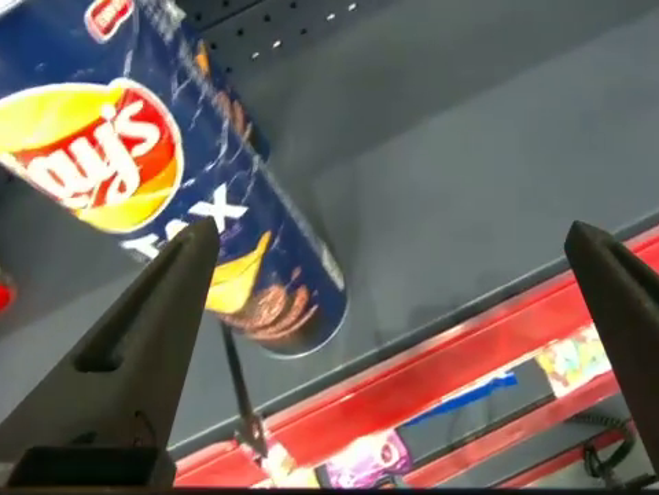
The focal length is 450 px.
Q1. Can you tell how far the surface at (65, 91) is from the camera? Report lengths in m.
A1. roughly 0.107 meters

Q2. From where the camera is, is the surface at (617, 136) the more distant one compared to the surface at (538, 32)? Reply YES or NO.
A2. NO

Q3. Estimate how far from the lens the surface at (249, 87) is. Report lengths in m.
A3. roughly 0.394 meters

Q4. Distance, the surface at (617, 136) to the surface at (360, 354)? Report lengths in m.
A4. roughly 0.199 meters

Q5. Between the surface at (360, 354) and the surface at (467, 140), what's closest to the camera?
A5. the surface at (360, 354)

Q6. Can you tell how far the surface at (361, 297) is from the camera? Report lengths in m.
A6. roughly 0.256 meters

